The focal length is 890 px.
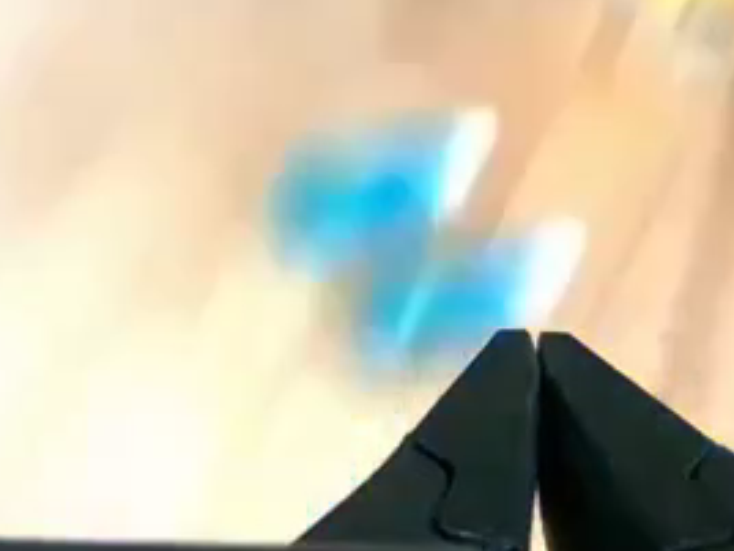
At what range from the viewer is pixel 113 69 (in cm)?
39.0

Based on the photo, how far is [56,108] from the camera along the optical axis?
36.8cm

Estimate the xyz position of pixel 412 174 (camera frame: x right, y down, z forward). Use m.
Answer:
(0.022, -0.049, 0.421)

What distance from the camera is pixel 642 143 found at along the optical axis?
1.656 feet

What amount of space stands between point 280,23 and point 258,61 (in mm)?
35

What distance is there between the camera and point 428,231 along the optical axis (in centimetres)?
40.5

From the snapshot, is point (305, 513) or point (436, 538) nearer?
point (436, 538)

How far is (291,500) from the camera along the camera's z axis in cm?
31.4

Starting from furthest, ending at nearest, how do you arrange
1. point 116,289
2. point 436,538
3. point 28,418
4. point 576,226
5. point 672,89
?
point 672,89, point 576,226, point 116,289, point 28,418, point 436,538

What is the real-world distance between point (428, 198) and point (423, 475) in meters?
0.352

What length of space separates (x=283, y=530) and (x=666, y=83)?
1.281 ft

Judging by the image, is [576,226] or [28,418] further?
[576,226]

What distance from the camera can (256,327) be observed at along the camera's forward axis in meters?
0.346

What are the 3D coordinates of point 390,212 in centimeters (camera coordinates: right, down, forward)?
(1.1, -2.9, 40.3)

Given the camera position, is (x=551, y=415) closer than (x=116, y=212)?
Yes

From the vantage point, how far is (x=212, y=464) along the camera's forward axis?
311 millimetres

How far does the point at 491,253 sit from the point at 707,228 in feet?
0.499

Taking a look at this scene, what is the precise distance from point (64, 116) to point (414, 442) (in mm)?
327

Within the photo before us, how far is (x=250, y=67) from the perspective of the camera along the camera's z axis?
42.1 centimetres

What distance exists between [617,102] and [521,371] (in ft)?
1.519

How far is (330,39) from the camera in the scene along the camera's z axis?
45.3 centimetres

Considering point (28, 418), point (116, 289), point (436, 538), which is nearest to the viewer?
point (436, 538)

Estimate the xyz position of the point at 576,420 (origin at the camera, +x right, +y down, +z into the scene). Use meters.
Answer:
(0.019, 0.013, 0.081)
